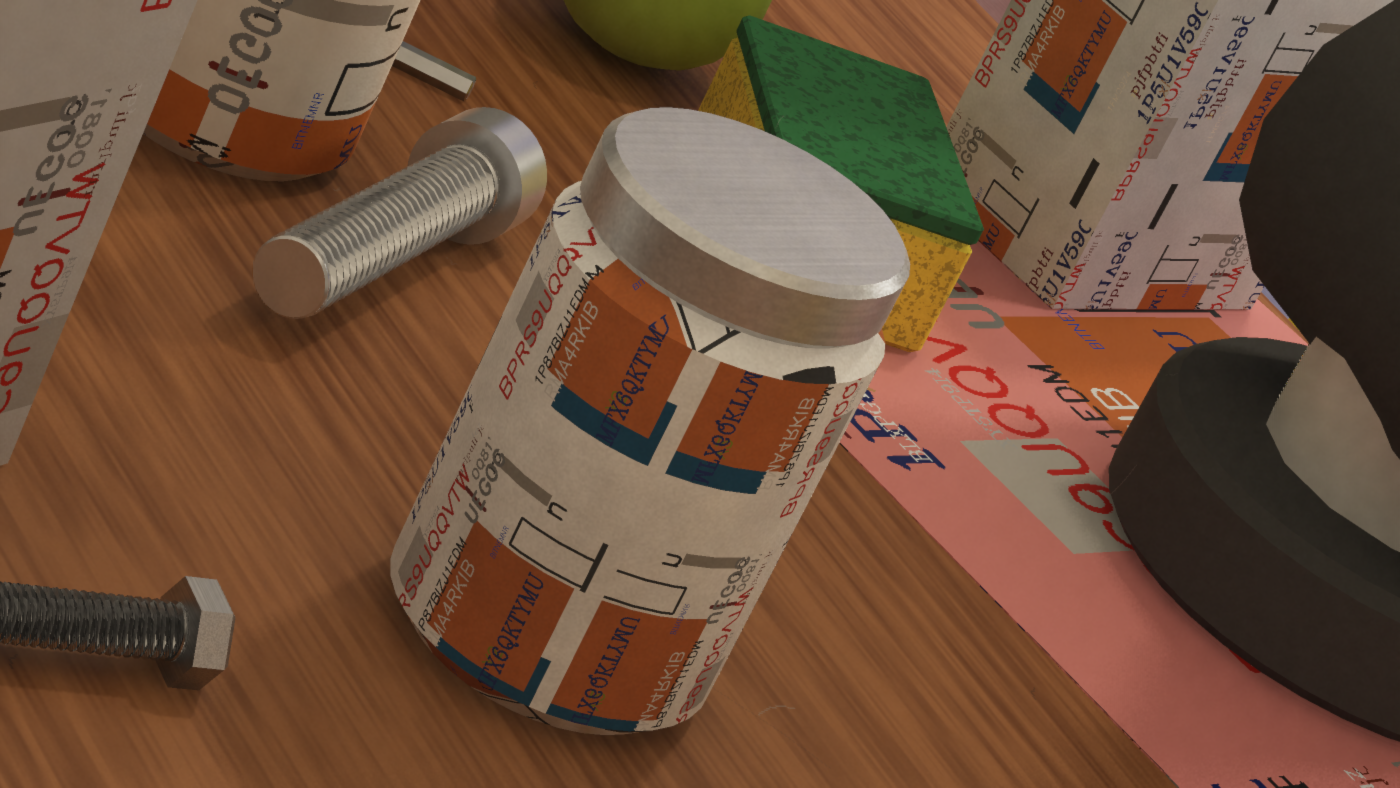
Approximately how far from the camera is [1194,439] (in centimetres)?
98.6

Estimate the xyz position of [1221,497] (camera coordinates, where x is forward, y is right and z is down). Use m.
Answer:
(0.972, 0.125, 0.025)

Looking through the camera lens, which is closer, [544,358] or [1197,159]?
[544,358]

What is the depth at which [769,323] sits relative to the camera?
2.538ft

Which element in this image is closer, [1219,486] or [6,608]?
[6,608]

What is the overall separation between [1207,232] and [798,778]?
33.5cm

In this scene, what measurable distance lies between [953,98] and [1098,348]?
0.464ft

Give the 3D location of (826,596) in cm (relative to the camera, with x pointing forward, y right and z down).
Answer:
(91.5, 2.9, 4.6)

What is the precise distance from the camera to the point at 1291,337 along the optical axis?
1.16m

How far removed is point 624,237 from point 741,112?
285mm

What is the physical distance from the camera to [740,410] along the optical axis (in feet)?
2.56

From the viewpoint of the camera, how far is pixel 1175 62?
1.07m

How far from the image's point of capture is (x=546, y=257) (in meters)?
0.79

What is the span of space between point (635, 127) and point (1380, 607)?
0.26m

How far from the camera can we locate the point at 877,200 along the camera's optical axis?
1018 mm

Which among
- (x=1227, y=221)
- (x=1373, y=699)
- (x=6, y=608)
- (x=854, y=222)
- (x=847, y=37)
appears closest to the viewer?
(x=6, y=608)

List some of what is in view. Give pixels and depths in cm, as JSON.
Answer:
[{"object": "bolt", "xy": [408, 213], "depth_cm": 93.7}]

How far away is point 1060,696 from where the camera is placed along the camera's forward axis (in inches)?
36.29
